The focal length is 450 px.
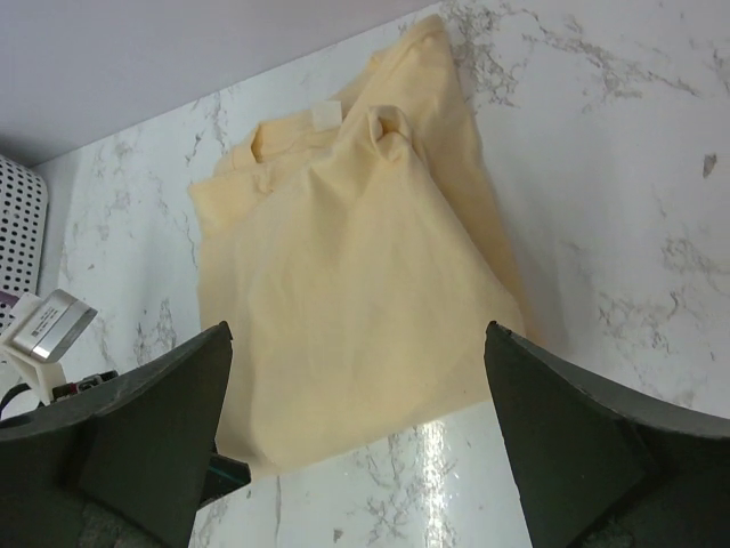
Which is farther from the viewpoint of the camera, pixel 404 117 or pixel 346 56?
pixel 346 56

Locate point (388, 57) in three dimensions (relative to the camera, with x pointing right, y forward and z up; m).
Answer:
(0.019, 0.321, 0.157)

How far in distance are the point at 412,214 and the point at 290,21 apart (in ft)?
0.75

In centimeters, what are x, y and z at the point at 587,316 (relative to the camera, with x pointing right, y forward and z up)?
(13.2, 26.0, -2.4)

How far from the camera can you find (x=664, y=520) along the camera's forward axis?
0.06 metres

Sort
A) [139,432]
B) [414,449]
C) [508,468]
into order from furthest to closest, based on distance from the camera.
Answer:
[414,449]
[508,468]
[139,432]

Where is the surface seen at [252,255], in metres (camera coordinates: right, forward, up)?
(-0.088, 0.355, 0.016)

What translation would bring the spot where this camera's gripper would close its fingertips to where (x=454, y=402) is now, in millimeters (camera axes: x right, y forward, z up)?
(56, 113, -54)

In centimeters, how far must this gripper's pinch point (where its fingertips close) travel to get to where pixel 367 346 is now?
14.2

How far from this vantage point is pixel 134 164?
52.1cm

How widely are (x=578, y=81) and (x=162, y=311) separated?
410 millimetres

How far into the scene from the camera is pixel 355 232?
0.30 metres

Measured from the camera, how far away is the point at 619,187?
0.870 ft

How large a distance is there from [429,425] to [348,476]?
0.07m

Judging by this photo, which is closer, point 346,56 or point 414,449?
point 414,449

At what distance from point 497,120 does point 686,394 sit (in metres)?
0.20

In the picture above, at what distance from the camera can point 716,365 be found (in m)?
0.23

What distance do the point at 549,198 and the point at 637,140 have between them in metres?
0.06

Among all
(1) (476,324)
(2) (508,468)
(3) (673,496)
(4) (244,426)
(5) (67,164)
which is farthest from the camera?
(5) (67,164)

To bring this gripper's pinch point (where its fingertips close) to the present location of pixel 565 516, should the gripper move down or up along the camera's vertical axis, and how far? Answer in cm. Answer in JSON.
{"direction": "down", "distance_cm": 3.0}

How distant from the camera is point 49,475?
63mm

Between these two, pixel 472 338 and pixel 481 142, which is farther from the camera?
pixel 481 142

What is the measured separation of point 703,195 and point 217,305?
1.159 ft

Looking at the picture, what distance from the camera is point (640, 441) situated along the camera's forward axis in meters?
0.07

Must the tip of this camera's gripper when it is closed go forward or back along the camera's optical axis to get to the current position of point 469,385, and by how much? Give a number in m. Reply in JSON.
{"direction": "forward", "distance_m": 0.106}

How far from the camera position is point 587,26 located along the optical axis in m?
0.29

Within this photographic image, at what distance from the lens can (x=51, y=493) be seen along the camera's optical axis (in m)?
0.06
